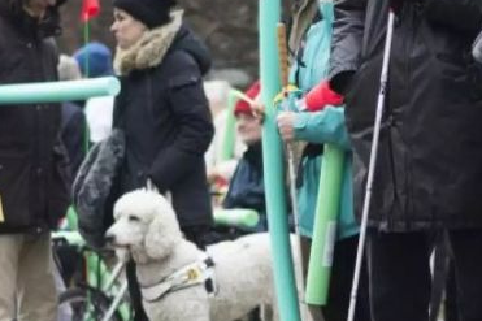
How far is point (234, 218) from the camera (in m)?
13.719
